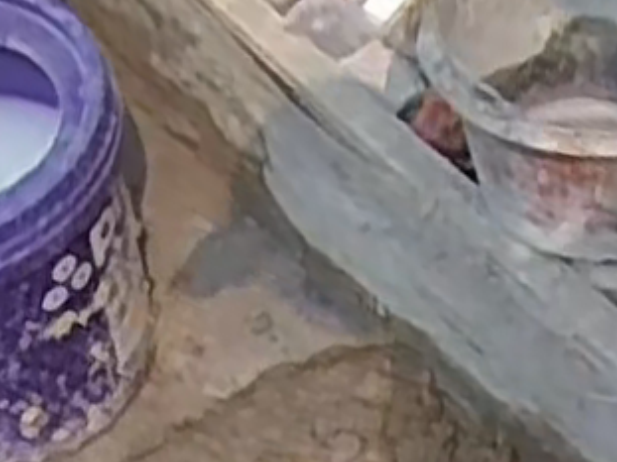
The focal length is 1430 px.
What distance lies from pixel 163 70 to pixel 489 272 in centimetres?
46.0

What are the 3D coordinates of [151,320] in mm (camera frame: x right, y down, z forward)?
(-149, 85, 1382)

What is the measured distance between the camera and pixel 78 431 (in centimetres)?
130.5

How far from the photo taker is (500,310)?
3.628 feet

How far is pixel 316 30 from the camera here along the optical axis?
47.92 inches

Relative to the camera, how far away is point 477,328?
1167 mm

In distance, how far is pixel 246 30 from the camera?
4.008 feet

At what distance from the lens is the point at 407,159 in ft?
3.75

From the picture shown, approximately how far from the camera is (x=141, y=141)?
59.29 inches

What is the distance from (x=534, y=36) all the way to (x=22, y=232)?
42.1 cm

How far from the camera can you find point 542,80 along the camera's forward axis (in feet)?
3.75

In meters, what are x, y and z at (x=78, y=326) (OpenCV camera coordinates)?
(-0.187, 0.078, 1.191)

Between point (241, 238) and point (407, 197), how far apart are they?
0.36 m

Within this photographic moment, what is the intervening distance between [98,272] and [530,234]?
362mm

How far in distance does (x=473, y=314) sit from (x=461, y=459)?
148 millimetres

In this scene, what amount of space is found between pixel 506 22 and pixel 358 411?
1.235ft

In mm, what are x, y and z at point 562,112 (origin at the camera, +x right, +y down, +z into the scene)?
(205, -96, 1137)

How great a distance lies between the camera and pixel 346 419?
126.2 cm
